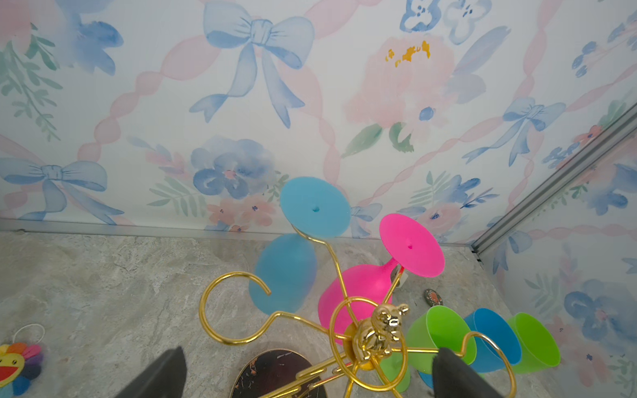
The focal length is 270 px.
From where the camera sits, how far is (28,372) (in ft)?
1.055

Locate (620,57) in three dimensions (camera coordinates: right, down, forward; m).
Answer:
(0.551, -0.243, 0.533)

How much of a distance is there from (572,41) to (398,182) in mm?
358

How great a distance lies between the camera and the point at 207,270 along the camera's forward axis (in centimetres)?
50.9

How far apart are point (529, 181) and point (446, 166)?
29.1 centimetres

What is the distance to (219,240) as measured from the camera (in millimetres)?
562

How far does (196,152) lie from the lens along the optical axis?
1.504 feet

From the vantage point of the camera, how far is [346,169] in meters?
0.572

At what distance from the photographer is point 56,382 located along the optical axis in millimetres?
334

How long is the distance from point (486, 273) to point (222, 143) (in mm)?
806

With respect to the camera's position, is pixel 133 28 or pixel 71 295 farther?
pixel 71 295

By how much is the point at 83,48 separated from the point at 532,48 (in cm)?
66.6

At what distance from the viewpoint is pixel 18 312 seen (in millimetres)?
365

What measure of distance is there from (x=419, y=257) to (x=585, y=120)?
62.9 cm

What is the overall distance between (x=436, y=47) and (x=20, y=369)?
705 millimetres

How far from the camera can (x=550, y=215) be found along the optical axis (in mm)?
763

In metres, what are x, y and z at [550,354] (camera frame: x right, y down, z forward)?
(0.392, 0.247, 0.472)

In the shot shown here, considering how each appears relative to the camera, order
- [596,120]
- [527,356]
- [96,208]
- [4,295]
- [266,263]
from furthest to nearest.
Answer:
[596,120] → [96,208] → [527,356] → [4,295] → [266,263]

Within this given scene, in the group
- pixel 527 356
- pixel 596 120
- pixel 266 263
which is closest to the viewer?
pixel 266 263

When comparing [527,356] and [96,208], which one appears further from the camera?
[96,208]

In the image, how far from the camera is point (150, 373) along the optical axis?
76mm

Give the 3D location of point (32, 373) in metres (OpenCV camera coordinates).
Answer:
(-0.363, 0.206, 0.324)

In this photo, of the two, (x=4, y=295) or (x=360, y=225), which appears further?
(x=360, y=225)
